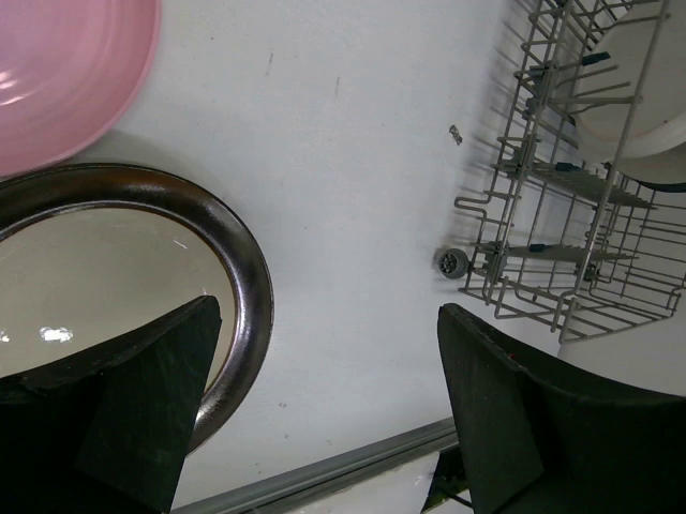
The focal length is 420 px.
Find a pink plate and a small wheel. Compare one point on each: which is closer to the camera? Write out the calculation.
Pink plate: pixel (75, 56), depth ≈ 22.7 cm
Small wheel: pixel (453, 261), depth ≈ 48.1 cm
Compare the depths: 22.7 < 48.1
Closer to the camera: pink plate
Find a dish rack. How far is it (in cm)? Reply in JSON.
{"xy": [606, 275], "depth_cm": 78.6}
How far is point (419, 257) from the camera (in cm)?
48.1
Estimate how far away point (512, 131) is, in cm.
53.3
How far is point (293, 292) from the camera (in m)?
0.38
